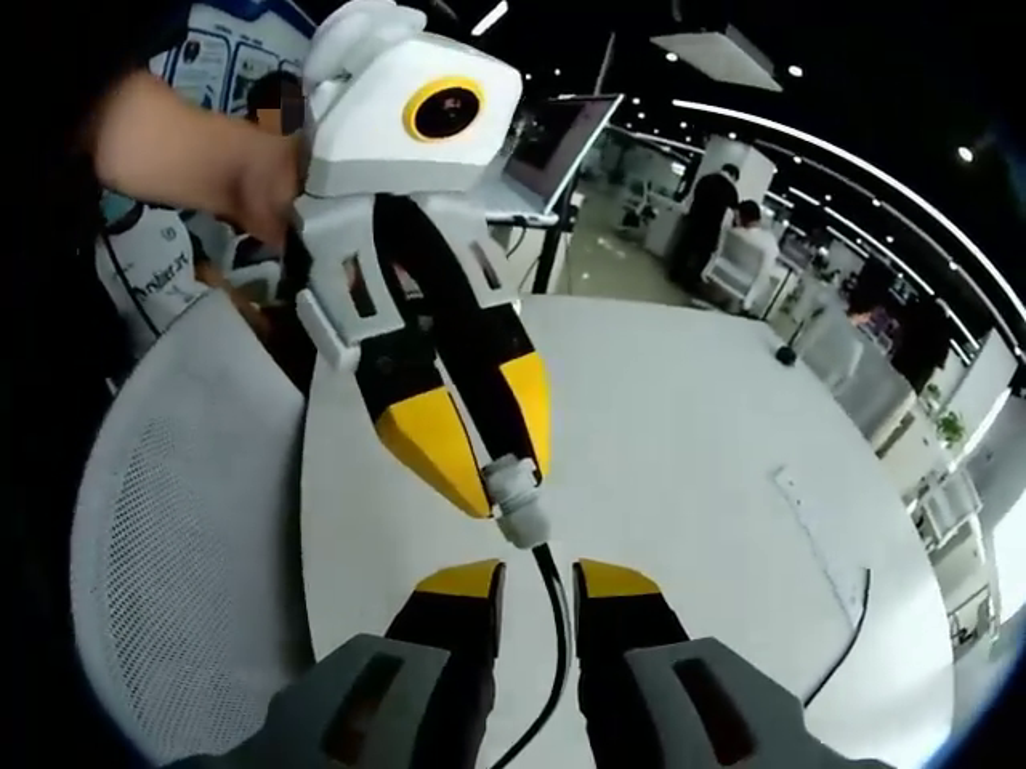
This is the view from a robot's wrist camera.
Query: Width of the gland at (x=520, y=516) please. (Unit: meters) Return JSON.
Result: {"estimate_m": 0.016}
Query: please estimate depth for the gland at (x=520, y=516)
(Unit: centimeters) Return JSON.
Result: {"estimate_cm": 10.8}
